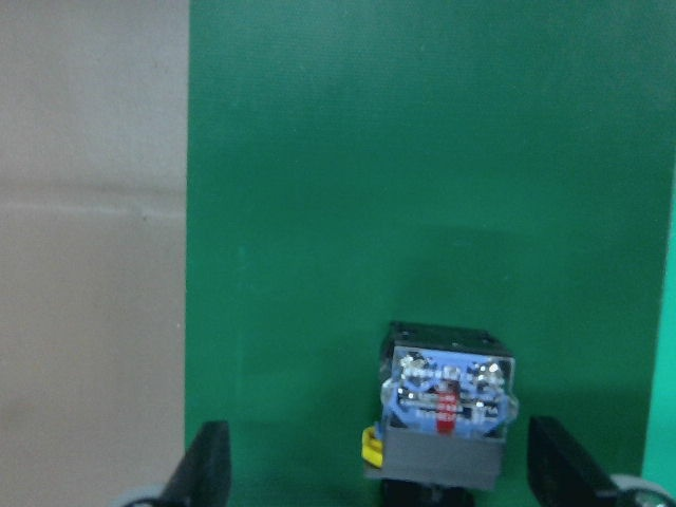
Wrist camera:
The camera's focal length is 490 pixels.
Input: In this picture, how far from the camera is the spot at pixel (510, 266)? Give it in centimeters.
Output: Looks like 14.9 centimeters.
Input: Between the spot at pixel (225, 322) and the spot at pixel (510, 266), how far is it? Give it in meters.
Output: Around 0.090 meters.
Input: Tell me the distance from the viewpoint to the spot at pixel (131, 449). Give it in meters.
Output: 0.237 meters or so.
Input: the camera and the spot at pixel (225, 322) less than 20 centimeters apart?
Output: Yes.
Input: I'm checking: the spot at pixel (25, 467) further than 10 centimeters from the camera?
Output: Yes.
